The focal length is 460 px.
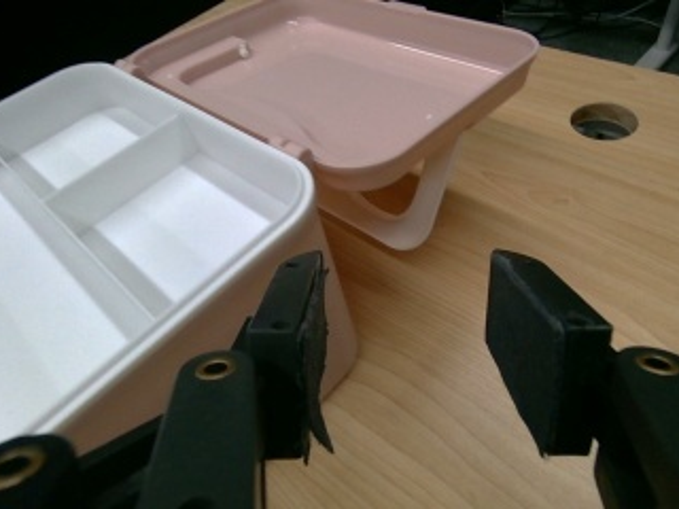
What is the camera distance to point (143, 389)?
0.150 metres

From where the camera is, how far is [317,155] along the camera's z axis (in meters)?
0.201

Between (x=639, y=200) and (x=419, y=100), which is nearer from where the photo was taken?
(x=419, y=100)

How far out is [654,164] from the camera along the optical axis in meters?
0.313

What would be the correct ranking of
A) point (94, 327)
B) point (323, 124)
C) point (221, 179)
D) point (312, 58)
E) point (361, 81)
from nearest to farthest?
1. point (94, 327)
2. point (221, 179)
3. point (323, 124)
4. point (361, 81)
5. point (312, 58)

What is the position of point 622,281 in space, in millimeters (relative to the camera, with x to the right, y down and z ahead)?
(169, 16, 263)

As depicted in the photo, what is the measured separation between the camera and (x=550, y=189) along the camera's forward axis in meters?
0.319

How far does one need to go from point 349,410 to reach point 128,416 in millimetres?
129

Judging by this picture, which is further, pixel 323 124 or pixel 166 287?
pixel 323 124

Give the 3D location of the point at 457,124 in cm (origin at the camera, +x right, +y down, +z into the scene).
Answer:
(5.9, -6.5, 22.5)

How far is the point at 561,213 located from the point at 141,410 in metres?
0.274

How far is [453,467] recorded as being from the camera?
22.2 cm

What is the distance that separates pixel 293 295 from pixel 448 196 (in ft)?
0.887

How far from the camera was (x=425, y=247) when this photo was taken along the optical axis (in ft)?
1.021

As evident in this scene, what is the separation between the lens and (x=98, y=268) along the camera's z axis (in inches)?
8.16

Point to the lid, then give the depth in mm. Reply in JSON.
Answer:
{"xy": [344, 85], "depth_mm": 295}

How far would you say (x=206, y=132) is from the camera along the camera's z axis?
0.744 ft

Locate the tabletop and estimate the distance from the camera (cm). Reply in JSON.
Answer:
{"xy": [663, 232], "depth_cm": 27.7}

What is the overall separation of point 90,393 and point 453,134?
188 mm

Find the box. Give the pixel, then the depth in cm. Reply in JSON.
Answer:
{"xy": [79, 244], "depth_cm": 21.9}
